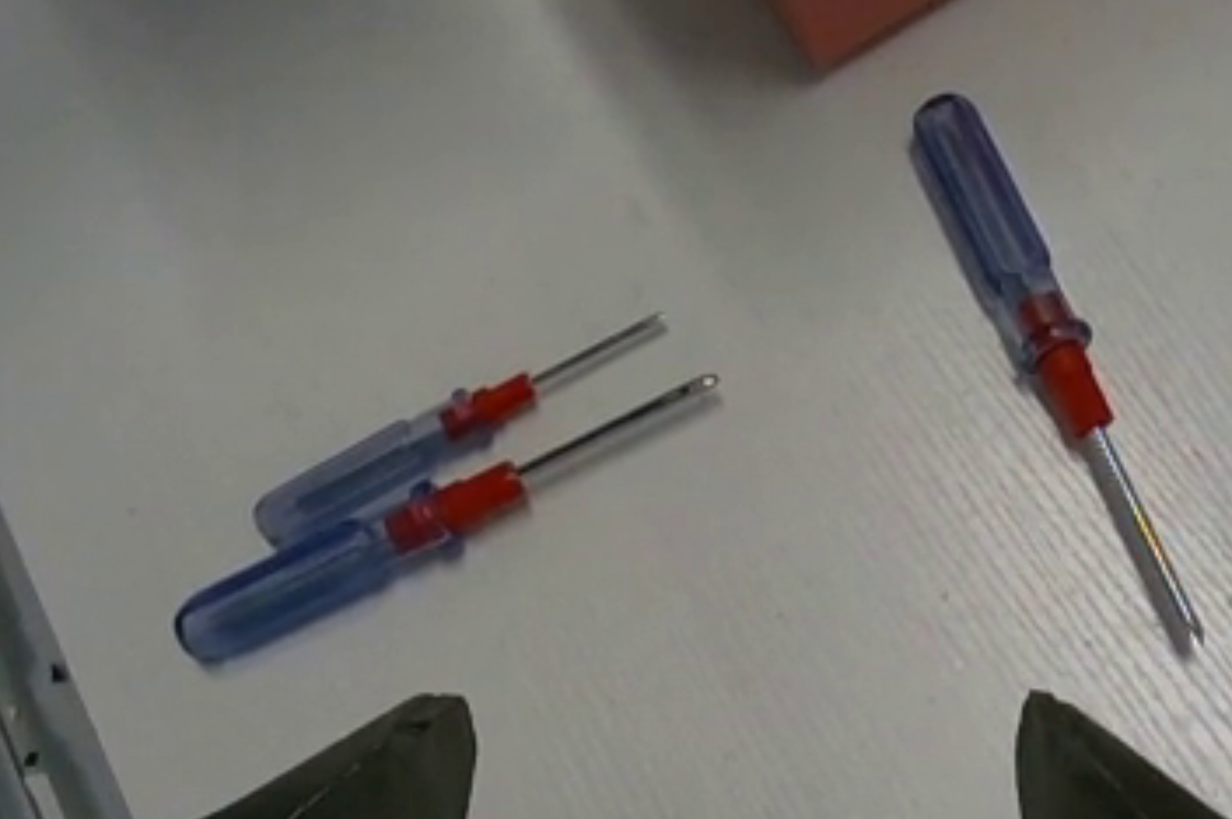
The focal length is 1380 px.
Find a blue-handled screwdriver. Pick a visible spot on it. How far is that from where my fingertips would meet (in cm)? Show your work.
Where the fingertips would meet: at (740, 733), depth ≈ 14.9 cm
Blue-handled screwdriver: at (995, 236), depth ≈ 36.1 cm
Ahead = object depth - fingertip depth = 36.1 - 14.9 = 21.2 cm
Right of the fingertips ≈ 5.8 cm
Down from the fingertips ≈ -10.7 cm
Straight-line distance = √(ahead² + right² + down²) = √(21.2² + 5.8² + (-10.7)²) = 24.4 cm
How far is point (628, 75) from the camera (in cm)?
40.8
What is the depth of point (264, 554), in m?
0.392
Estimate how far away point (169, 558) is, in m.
0.396
